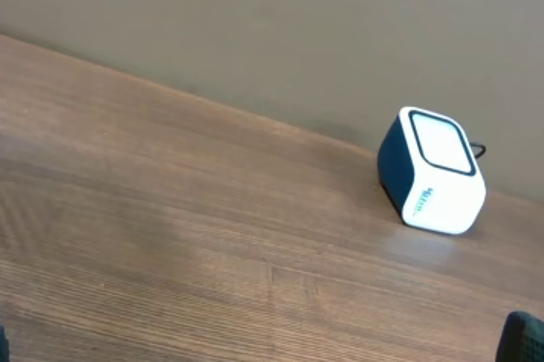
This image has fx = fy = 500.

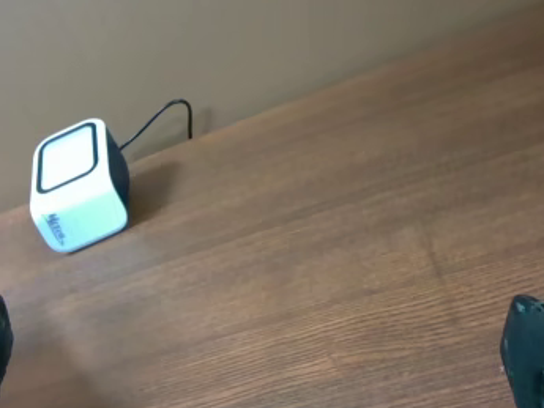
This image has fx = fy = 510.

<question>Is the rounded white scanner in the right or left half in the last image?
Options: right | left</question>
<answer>left</answer>
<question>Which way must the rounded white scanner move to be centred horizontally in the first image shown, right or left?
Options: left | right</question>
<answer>left</answer>
